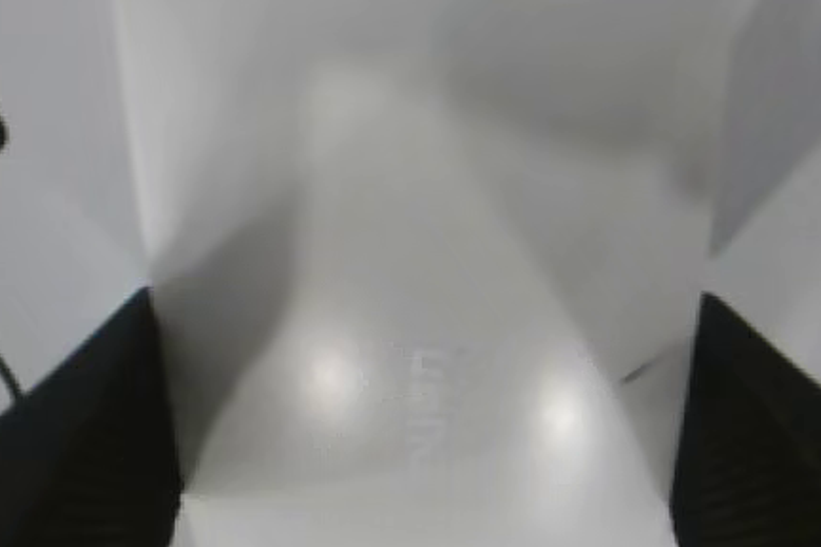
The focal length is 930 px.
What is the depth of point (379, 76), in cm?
9.4
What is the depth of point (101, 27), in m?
0.117
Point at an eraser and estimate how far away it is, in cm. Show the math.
Location: (428, 111)
Opposite edges: (145, 227), (707, 227)
Size in pixels = 707 - 145 = 562 px
True size ≈ 6.3 cm
Depth = focal length × true size / size in pixels = 930 × 6.3 / 562 = 10.4 cm
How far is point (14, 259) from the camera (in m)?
0.136
